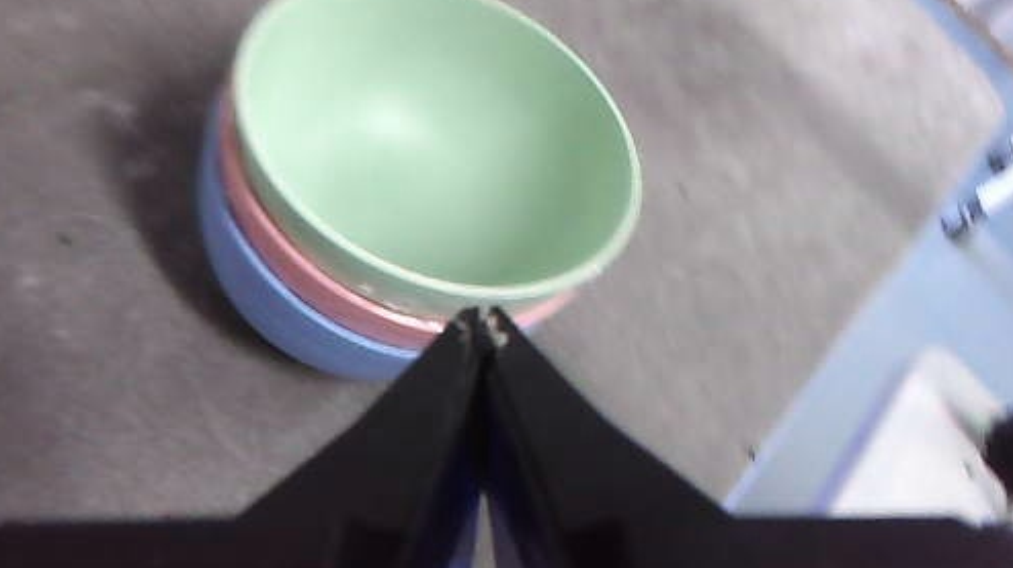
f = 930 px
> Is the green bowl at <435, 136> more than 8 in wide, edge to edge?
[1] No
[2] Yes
1
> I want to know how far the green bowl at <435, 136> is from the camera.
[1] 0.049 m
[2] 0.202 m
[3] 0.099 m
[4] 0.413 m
4
